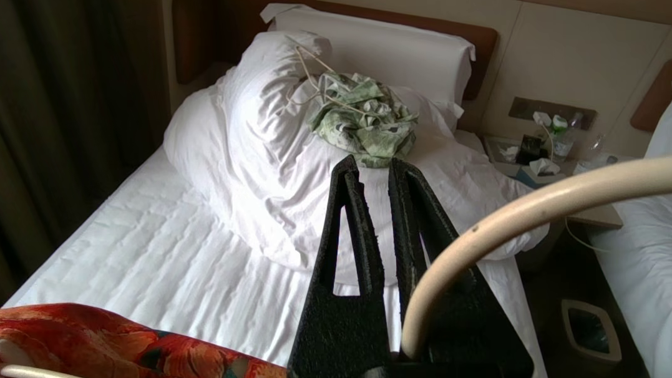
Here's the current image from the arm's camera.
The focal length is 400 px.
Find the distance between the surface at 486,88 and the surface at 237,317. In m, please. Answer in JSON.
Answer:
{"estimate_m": 1.318}
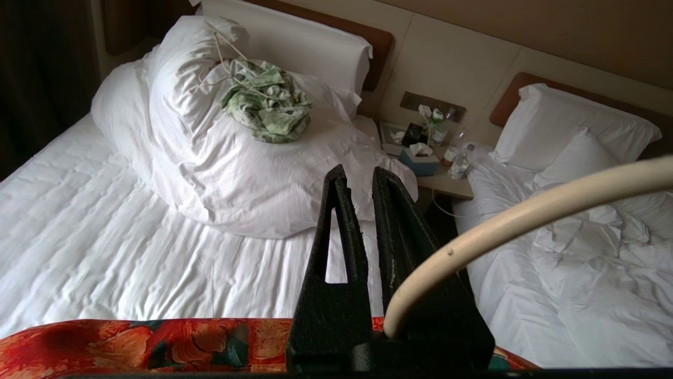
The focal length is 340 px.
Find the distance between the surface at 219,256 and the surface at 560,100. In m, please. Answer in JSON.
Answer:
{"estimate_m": 1.664}
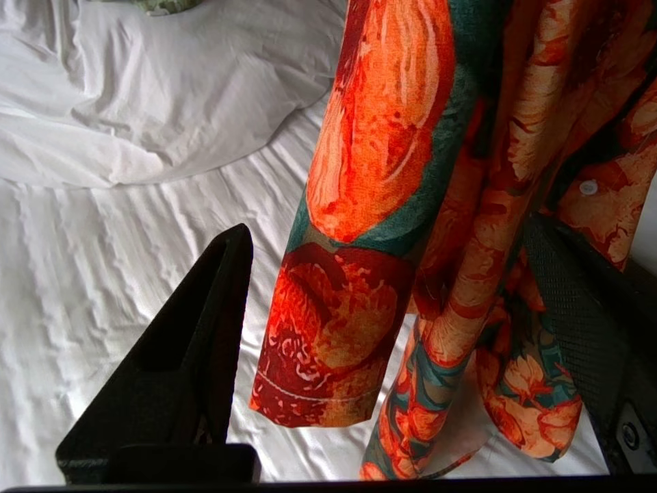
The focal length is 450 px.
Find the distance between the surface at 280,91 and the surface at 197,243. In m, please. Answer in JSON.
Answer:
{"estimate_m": 0.382}
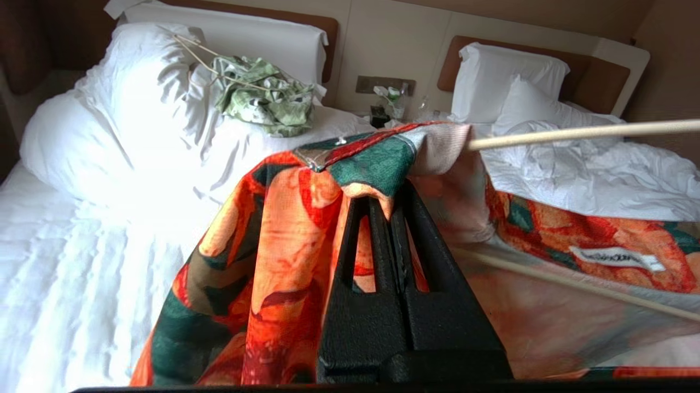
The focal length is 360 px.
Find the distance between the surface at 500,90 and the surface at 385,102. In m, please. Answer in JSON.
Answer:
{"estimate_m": 0.642}
